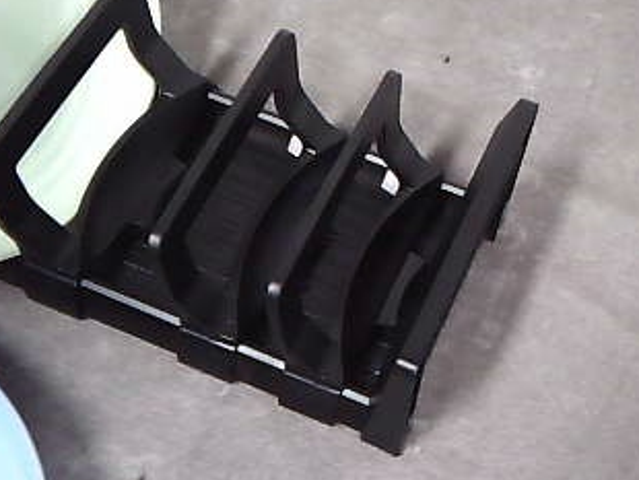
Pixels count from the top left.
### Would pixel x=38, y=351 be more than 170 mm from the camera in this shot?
Yes.

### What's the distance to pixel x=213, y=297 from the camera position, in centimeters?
Approx. 35.3 cm.

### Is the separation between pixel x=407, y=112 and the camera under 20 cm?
No.

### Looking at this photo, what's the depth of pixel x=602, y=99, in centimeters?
Approx. 43.5 cm.

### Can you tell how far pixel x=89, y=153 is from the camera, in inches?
Approx. 14.8 in.

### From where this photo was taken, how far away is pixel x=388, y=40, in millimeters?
Approx. 452 mm.

